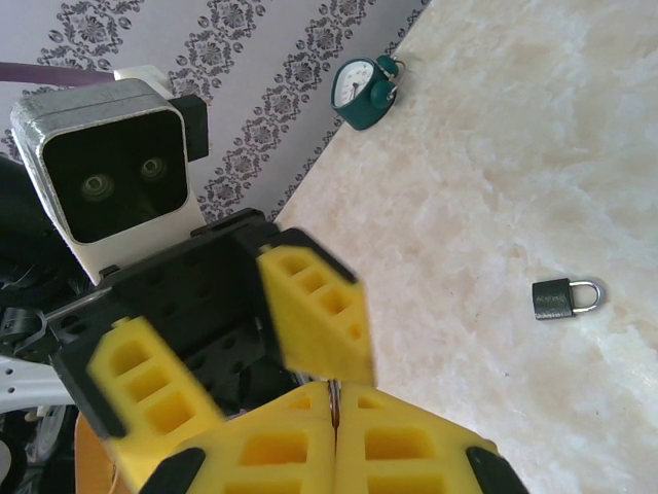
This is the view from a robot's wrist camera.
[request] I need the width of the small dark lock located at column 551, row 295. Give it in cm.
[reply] About 3.1 centimetres.
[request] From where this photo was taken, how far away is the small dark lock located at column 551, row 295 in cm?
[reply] About 32.9 centimetres.
